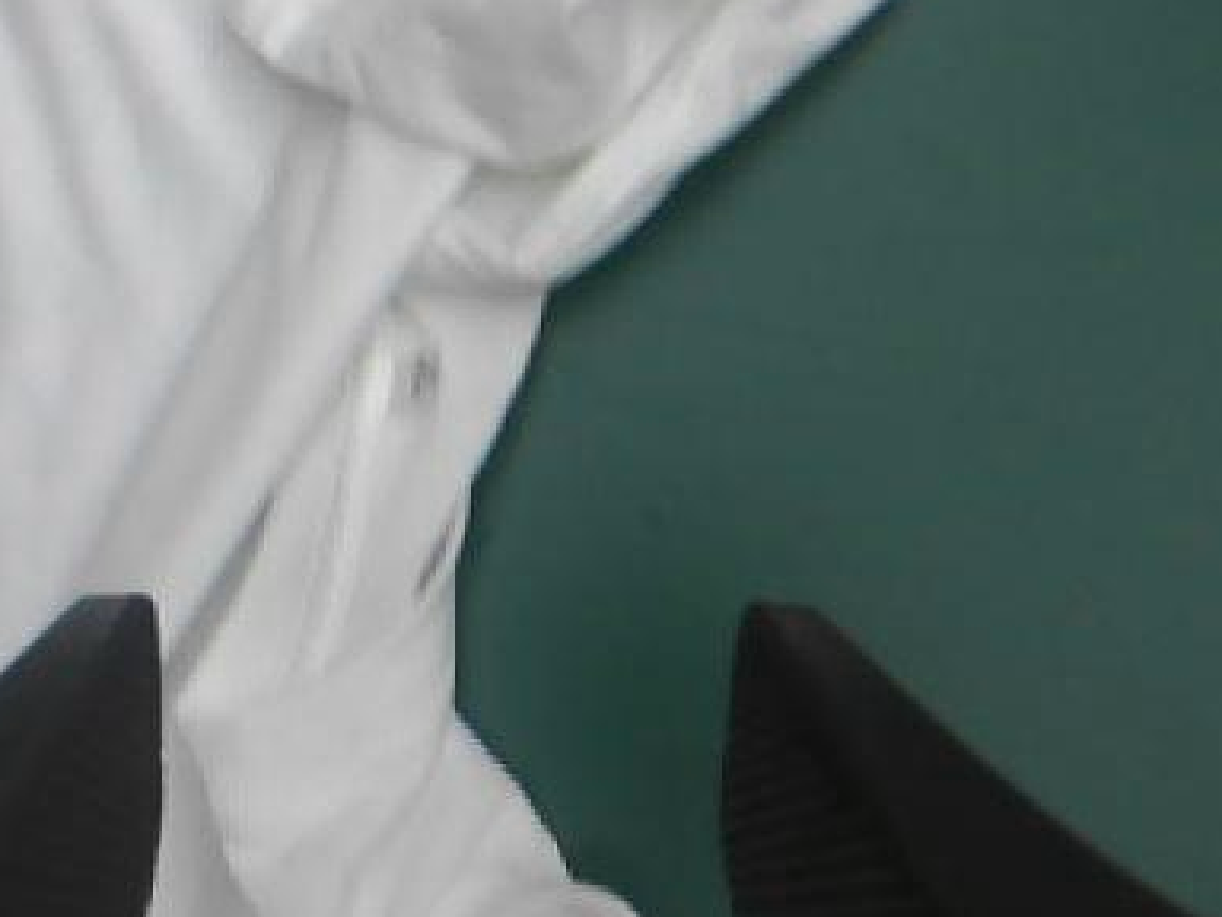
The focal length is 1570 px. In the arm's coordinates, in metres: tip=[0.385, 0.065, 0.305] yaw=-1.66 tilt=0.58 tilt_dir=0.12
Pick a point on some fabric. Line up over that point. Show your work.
Fabric: at (36, 100)
Where the gripper would land: (565, 657)
Offset right in the picture: about -0.123 m
Offset up in the picture: about 0.125 m
Picture right, in the arm's axes = (cos(yaw), sin(yaw)) = (cos(-1.66), sin(-1.66)) = (-0.089, -0.996)
Picture up, in the arm's axes = (-sin(yaw), cos(yaw)) = (0.996, -0.089)
Move = offset right * picture right + offset up * picture up = -0.123 * (-0.089, -0.996) + 0.125 * (0.996, -0.089) = (0.135, 0.111) m
Goal = tip + move = (0.385, 0.065) + (0.135, 0.111) = (0.520, 0.176) m
Distance to move = sqrt(0.135^2 + 0.111^2) = 0.175 m
Lined up already (within 0.02 m)? 0.175 >= 0.02, so no
